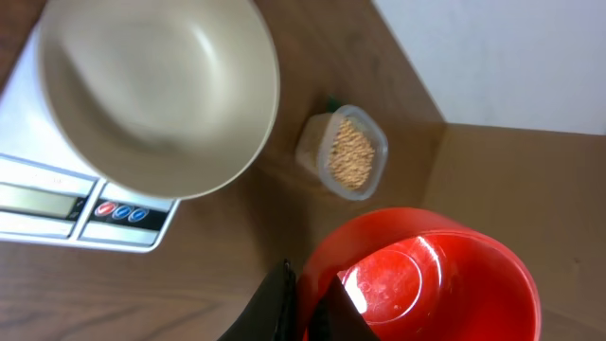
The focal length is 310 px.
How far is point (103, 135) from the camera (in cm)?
22.8
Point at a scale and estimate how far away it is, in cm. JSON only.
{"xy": [66, 208], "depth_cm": 24.8}
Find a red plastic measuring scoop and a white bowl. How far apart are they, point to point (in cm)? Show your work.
Red plastic measuring scoop: at (438, 283), depth ≈ 11.5 cm
White bowl: at (158, 66), depth ≈ 25.8 cm
Offset across the image ≈ 21.8 cm
Depth offset = 25.8 - 11.5 = 14.3 cm
Total distance = √(offset across the image² + depth offset²) = √(21.8² + 14.3²) = 26.1 cm
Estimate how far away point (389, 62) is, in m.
0.601
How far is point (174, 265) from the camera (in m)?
0.351
